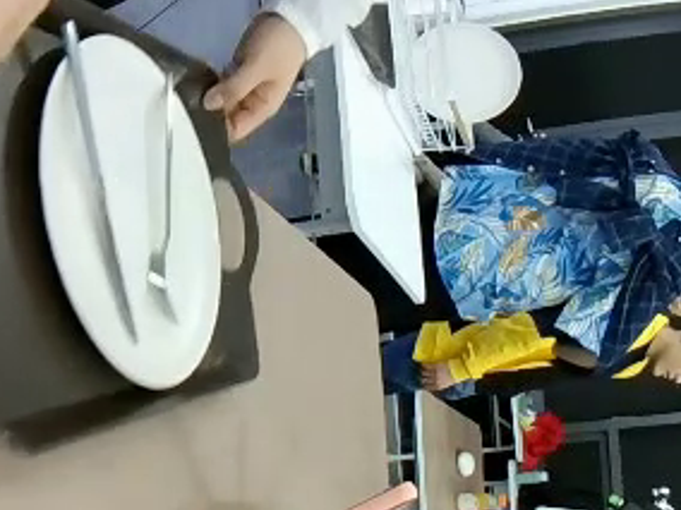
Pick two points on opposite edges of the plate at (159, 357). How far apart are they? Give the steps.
Real size ≈ 23.8 cm
Edges: (95, 36), (166, 388)
Size in pixels = √((166 − 95)² + (388 − 36)²) = 359 px
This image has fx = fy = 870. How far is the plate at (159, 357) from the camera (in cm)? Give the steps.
Distance from the camera = focal length × real size / size in pixels = 870 × 23.8 / 359 = 57.7 cm
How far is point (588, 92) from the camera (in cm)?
485.8
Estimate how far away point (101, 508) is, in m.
0.560
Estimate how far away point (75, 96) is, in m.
0.514
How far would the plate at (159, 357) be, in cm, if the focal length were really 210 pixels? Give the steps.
Distance from the camera = focal length × real size / size in pixels = 210 × 23.8 / 359 = 13.9 cm
